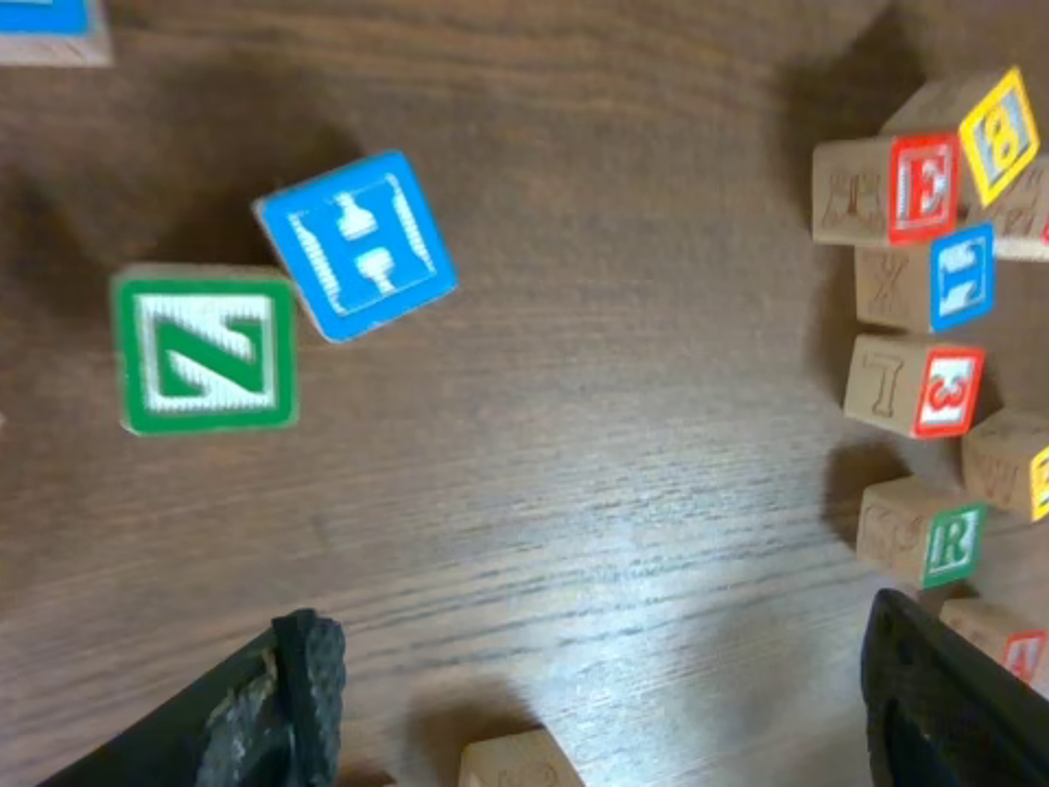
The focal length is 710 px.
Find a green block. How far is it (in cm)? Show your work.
Pixel: (206, 320)
Edge pixels: (201, 267), (209, 430)
Size in pixels = √((209 - 201)² + (430 - 267)²) = 163 px
Physical size ≈ 3.1 cm
Distance from the camera = focal length · physical size / size in pixels = 710 · 3.1 / 163 = 13.5 cm
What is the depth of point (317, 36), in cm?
15.7
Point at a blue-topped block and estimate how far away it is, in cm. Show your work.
Pixel: (350, 226)
Edge pixels: (326, 175), (391, 321)
Size in pixels = √((391 - 326)² + (321 - 175)²) = 160 px
Physical size ≈ 3.1 cm
Distance from the camera = focal length · physical size / size in pixels = 710 · 3.1 / 160 = 13.8 cm
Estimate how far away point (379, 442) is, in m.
0.18
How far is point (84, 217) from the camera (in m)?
0.14
